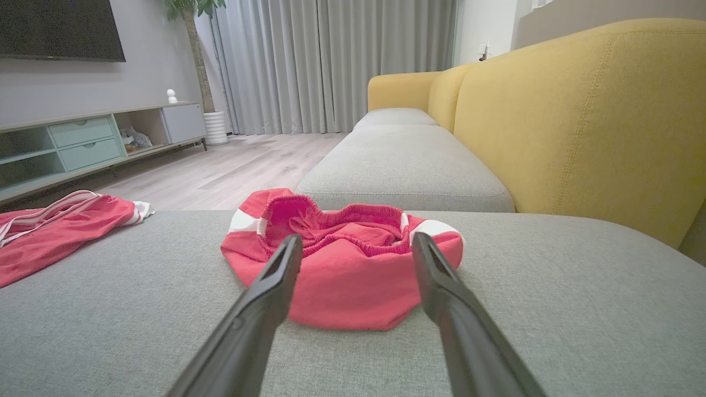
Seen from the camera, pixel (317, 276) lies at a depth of 22.4 centimetres.
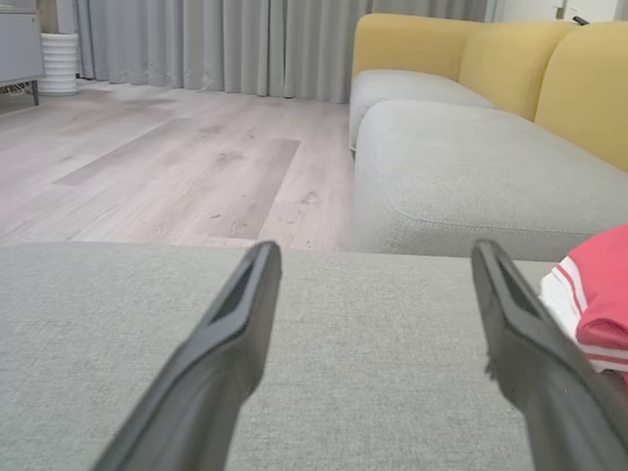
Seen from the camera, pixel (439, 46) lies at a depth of 270.9 centimetres.
